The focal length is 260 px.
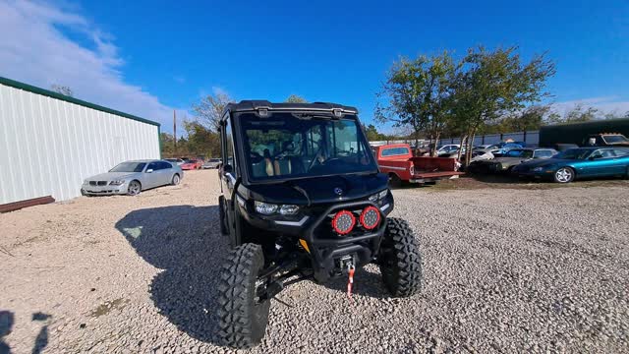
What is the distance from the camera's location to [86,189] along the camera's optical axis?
10.6 m

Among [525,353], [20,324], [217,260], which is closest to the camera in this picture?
[525,353]

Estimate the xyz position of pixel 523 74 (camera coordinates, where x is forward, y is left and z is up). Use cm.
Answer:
(1223, -966, 475)

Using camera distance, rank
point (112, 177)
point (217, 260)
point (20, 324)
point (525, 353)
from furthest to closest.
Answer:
point (112, 177), point (217, 260), point (20, 324), point (525, 353)

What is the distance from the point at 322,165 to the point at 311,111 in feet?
2.00

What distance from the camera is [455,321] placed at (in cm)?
249

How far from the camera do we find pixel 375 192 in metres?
2.35

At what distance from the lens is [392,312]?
266 centimetres

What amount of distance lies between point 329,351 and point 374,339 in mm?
415

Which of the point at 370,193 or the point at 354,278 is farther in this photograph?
the point at 354,278

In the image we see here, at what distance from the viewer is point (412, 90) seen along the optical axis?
1376 centimetres

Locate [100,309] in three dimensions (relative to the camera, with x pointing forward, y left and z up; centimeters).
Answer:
(293, 237, -146)

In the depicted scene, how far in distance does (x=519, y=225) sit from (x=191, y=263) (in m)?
6.08

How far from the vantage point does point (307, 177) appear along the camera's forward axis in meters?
2.52

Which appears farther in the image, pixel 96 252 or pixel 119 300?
pixel 96 252

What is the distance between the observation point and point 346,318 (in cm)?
261

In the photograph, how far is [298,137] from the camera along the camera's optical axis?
2820mm

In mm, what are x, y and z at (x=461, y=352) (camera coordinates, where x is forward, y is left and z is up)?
(2123, -1180, -1409)

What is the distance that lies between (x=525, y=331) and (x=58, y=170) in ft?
45.0

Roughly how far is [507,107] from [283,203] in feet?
46.6

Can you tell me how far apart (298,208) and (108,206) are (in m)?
9.25

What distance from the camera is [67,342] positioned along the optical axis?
241 centimetres

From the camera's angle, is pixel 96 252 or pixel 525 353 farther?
pixel 96 252
